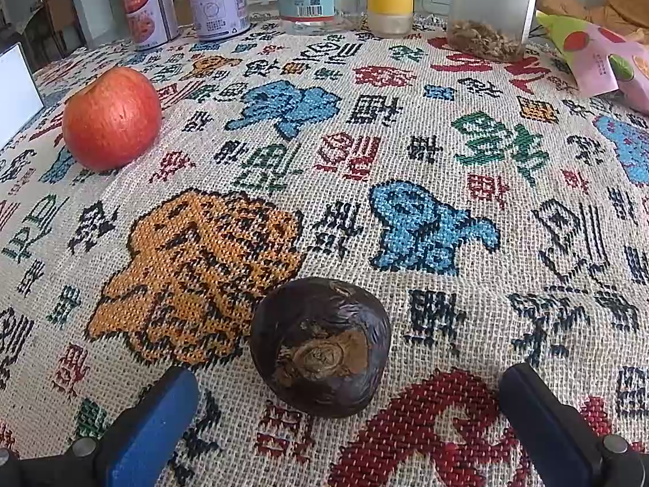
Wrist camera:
**Question:** Keeping the snack bag seen at (603, 61) where it is, which way must the dark wrinkled fruit seen at (320, 333) be moved to reach it, right or left?
**Answer:** right

**Question:** is the dark wrinkled fruit seen at (320, 333) more than 9 cm across
True or false?
**Answer:** false

**Question:** How does the snack bag seen at (603, 61) compare with the dark wrinkled fruit seen at (320, 333) in distance from the camera? Answer farther or closer.
**Answer:** farther

**Question:** In the wrist camera image, which vertical direction is the dark wrinkled fruit seen at (320, 333) from the snack bag seen at (603, 61)? Reply with down or up.
**Answer:** down

